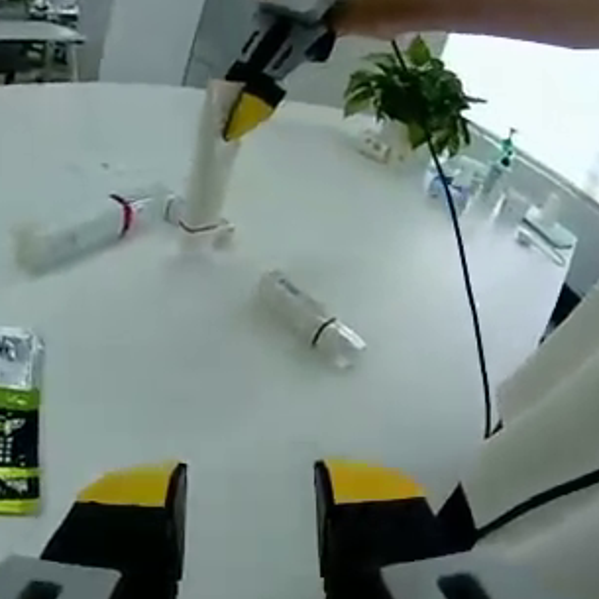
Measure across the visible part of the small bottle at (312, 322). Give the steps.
Physical size ≈ 12.1 cm
Edges: (261, 278), (355, 358)
Apparent size = √((355 − 261)² + (358 − 278)²) = 123 px
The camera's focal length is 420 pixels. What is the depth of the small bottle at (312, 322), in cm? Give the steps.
Distance = focal length × physical size ÷ apparent size = 420 × 12.1 ÷ 123 = 41.3 cm
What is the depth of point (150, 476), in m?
0.10
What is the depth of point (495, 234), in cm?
90.7
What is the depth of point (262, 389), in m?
0.33
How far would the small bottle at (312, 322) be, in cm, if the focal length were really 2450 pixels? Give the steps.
Distance = focal length × physical size ÷ apparent size = 2450 × 12.1 ÷ 123 = 241.0 cm
